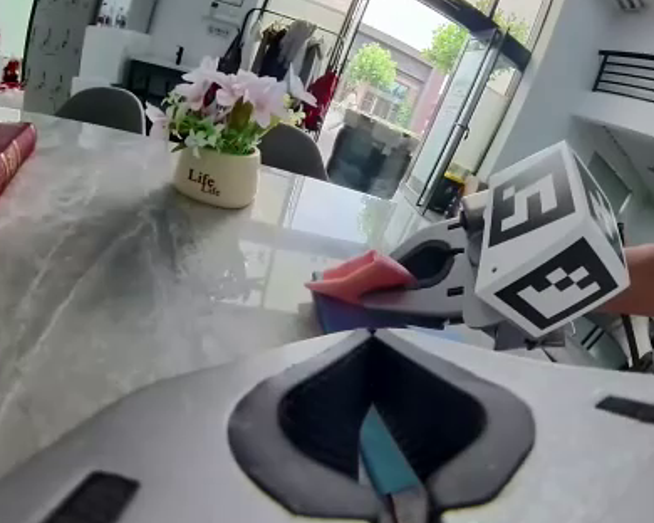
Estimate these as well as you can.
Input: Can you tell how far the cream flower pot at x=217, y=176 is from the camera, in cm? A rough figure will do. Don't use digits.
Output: thirty-two centimetres
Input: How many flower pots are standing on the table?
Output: There is one flower pot on the table.
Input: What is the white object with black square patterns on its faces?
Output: It is a cube covered in printed markers, attached to a gripper.
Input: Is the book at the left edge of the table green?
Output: No, it's dark red.
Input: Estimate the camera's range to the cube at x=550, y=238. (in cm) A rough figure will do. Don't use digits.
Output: nine centimetres
